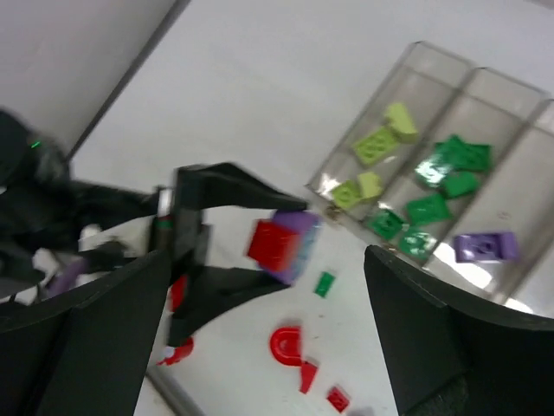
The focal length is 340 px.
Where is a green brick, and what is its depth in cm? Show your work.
Pixel: (347, 195)
Endpoints: (335, 202), (357, 187)
Span in pixels = √((357 − 335)² + (202 − 187)²) = 27 px
Physical span ≈ 3.4 cm
Depth = focal length × physical span ÷ span in pixels = 340 × 3.4 ÷ 27 = 42.8 cm
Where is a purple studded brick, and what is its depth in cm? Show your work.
Pixel: (487, 246)
Endpoints: (485, 233), (486, 260)
Span in pixels = √((486 − 485)² + (260 − 233)²) = 27 px
Physical span ≈ 3.0 cm
Depth = focal length × physical span ÷ span in pixels = 340 × 3.0 ÷ 27 = 37.8 cm
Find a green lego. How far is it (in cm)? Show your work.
Pixel: (428, 210)
Endpoints: (409, 216), (446, 204)
Span in pixels = √((446 − 409)² + (216 − 204)²) = 39 px
Physical span ≈ 4.6 cm
Depth = focal length × physical span ÷ span in pixels = 340 × 4.6 ÷ 39 = 40.1 cm
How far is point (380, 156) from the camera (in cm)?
43.7
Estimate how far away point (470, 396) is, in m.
0.07
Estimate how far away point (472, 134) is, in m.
0.42
